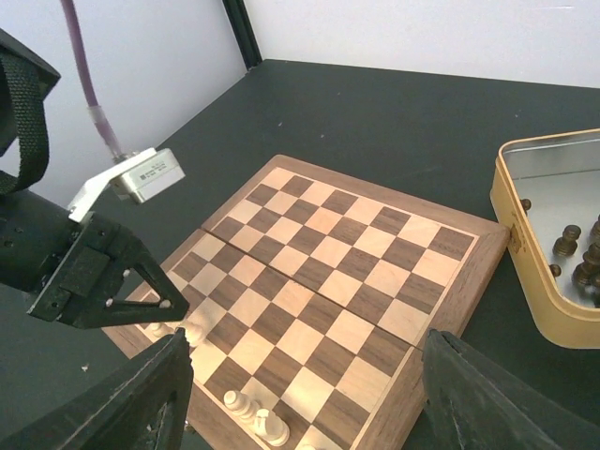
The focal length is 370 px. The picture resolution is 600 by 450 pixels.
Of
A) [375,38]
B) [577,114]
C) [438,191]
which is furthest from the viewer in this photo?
[375,38]

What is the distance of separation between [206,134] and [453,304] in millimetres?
479

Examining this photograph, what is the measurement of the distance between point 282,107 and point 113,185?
414 mm

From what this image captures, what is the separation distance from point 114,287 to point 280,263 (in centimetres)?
16.0

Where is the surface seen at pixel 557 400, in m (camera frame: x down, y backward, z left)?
(0.121, -0.251, -0.181)

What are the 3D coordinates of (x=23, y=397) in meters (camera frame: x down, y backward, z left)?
(0.172, -0.363, 0.272)

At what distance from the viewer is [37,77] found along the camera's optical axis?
0.617 feet

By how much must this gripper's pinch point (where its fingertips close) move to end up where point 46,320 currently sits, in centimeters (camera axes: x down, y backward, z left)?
(1.8, -10.2, 13.9)

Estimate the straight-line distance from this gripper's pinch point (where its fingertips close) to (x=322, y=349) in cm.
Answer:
20.8

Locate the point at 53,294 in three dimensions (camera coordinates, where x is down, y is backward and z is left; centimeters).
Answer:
(3.8, -19.9, 13.3)

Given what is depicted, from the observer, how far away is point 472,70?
1.822 feet

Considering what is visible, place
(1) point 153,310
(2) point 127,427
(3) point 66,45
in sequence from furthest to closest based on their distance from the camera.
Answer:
(3) point 66,45, (1) point 153,310, (2) point 127,427

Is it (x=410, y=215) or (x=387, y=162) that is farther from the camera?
(x=387, y=162)

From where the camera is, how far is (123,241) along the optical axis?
0.229m

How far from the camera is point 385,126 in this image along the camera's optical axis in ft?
1.667

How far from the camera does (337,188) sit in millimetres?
411

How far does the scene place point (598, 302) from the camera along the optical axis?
28.5 cm

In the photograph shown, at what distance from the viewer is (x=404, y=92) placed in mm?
554

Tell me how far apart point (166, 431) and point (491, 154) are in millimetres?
446

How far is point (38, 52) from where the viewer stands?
0.520 meters

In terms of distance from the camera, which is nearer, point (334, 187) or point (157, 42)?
point (334, 187)

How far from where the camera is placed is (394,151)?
0.468 meters

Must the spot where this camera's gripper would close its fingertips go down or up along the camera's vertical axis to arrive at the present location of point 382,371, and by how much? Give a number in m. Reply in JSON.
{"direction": "down", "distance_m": 0.074}

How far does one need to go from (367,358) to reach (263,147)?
1.181ft

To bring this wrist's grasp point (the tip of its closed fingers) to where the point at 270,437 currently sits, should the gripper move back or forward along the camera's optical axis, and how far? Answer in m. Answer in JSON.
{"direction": "forward", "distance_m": 0.144}

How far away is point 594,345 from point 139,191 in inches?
13.30

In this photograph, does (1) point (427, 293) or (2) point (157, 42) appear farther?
(2) point (157, 42)
